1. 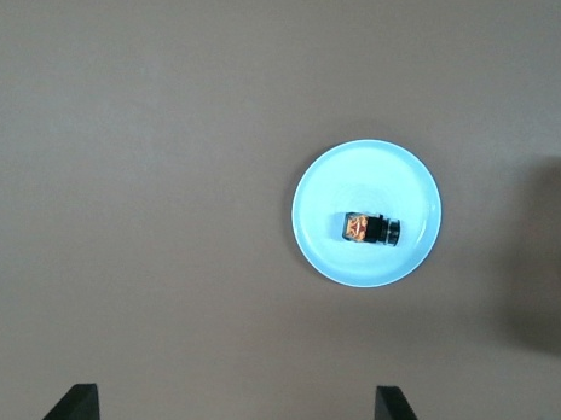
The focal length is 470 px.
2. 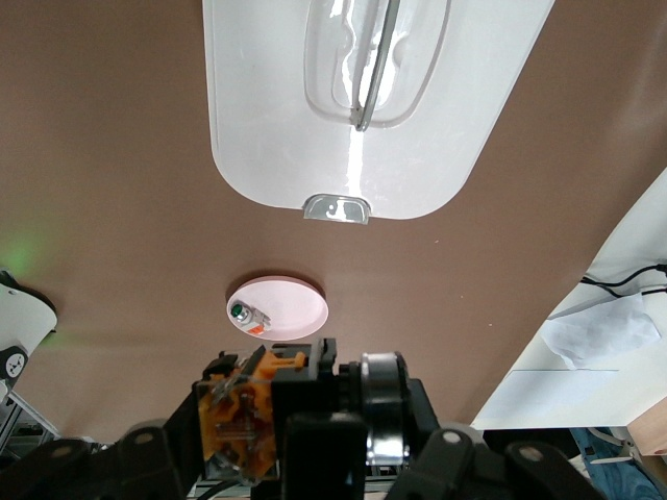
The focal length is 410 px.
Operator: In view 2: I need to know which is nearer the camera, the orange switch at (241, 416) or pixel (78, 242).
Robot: orange switch at (241, 416)
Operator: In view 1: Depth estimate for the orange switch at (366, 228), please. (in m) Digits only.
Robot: 0.577
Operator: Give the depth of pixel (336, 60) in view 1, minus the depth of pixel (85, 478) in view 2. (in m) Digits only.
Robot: 0.498
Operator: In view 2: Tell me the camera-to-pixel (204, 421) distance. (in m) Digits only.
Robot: 0.124
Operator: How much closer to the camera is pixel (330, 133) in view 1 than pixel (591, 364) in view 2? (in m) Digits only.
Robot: 0.402
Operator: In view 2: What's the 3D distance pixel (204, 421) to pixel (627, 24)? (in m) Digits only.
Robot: 0.552
